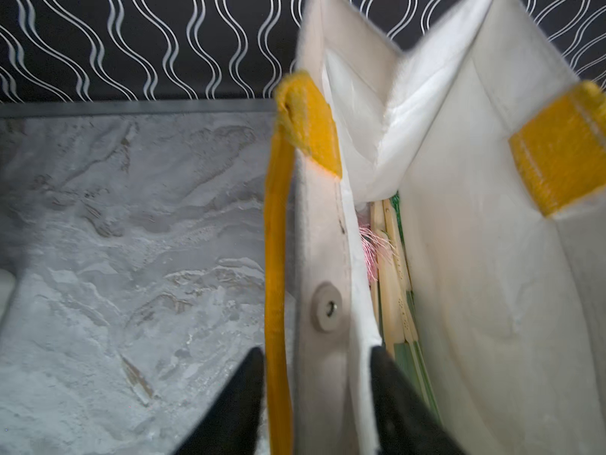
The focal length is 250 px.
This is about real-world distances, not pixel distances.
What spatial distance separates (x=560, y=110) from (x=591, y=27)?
0.430 m

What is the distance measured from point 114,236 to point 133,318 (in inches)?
3.43

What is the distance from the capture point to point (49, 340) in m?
0.263

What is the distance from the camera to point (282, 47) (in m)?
0.315

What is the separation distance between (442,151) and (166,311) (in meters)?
0.293

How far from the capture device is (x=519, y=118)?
0.387ft

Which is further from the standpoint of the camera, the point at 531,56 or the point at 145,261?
the point at 145,261

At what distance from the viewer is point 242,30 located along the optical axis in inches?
11.54

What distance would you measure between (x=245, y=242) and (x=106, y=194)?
0.549ft

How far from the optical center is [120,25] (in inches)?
11.02

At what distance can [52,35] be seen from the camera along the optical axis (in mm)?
285

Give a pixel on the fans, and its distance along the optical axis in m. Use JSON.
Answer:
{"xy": [392, 283], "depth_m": 0.257}

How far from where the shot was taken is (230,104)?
14.32 inches

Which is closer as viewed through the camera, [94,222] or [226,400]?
[226,400]

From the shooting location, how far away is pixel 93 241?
29.1 cm

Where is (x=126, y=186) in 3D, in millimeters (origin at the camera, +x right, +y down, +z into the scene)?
(-205, -46, 311)

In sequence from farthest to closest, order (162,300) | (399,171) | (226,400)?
(162,300), (399,171), (226,400)

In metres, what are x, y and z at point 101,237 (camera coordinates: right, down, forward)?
(-0.218, 0.010, 0.293)
